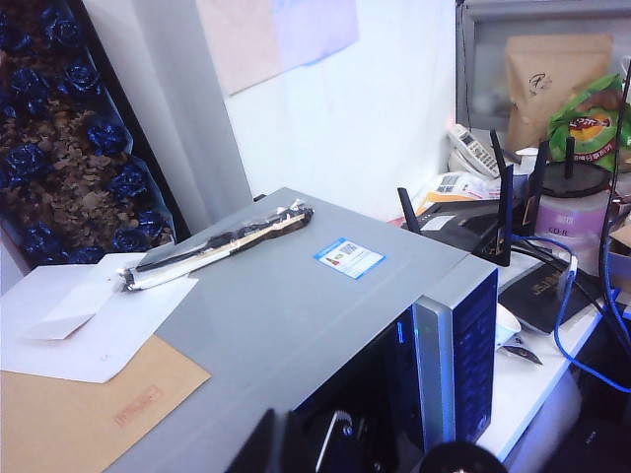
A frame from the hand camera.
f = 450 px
The spot at pixel 593,68 vs the spot at pixel 295,234: is the first one farther from the camera? Reply YES or NO. Answer: YES
Can you tell me which is farther away, the spot at pixel 416,83 or the spot at pixel 178,260? Answer: spot at pixel 416,83
How far off is the spot at pixel 6,303 from whoever took this picture, in centimetres? Digits only. Answer: 47.6
Determine whether the spot at pixel 373,278 is located at a distance greater than 20 cm from the camera. Reply YES or NO. Answer: YES
